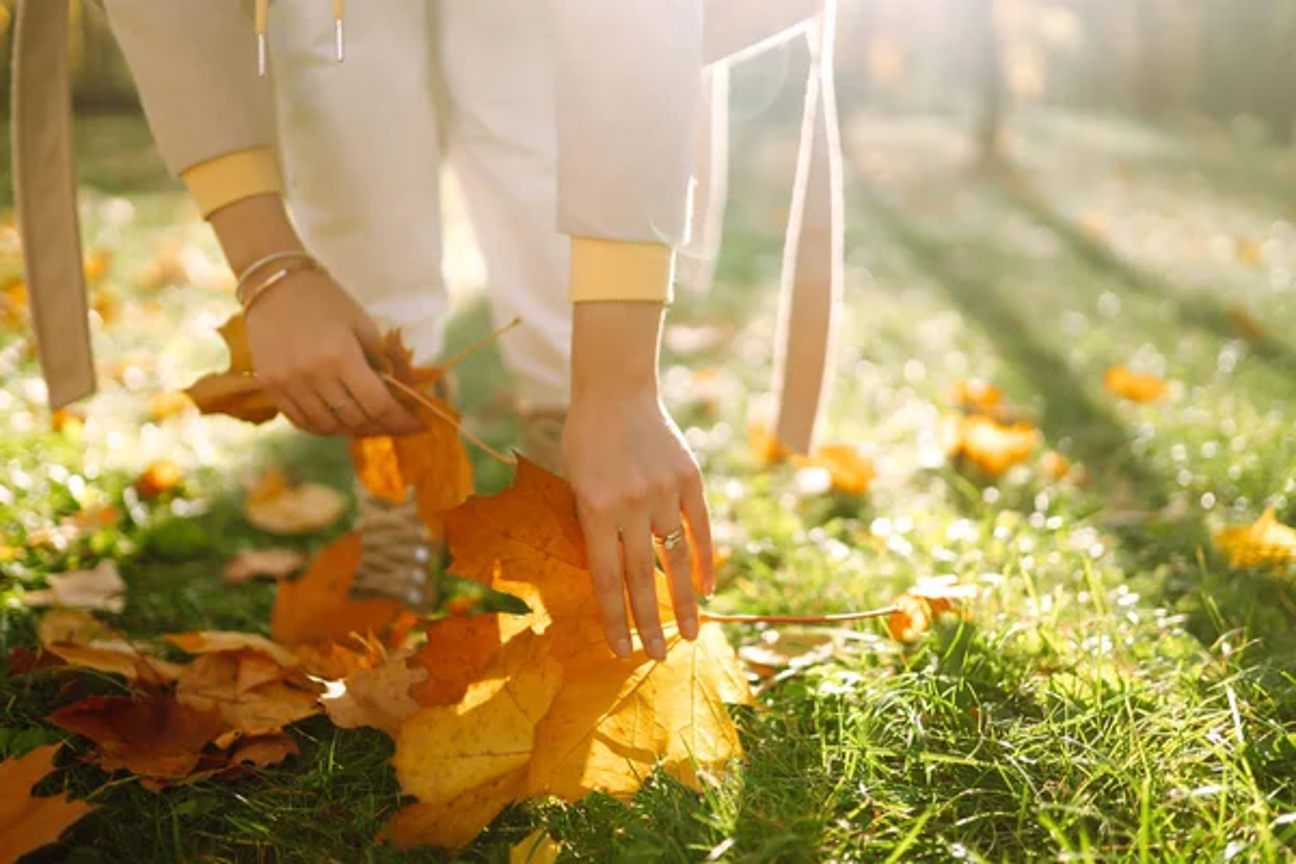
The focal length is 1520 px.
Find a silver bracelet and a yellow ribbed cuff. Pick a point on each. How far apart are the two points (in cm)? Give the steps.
Silver bracelet: at (262, 264), depth ≈ 113.9 cm
Yellow ribbed cuff: at (234, 178), depth ≈ 115.2 cm
Offset across the image ≈ 7.1 cm
Depth offset = 115.2 − 113.9 = 1.3 cm
Total distance = √(offset across the image² + depth offset²) = √(7.1² + 1.3²) = 7.2 cm
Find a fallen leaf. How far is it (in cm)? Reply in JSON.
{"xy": [640, 720], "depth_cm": 104.5}
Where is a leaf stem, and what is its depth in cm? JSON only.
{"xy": [798, 618], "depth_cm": 110.8}
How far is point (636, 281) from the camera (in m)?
1.058
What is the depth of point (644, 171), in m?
1.055
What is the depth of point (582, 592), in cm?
105.0
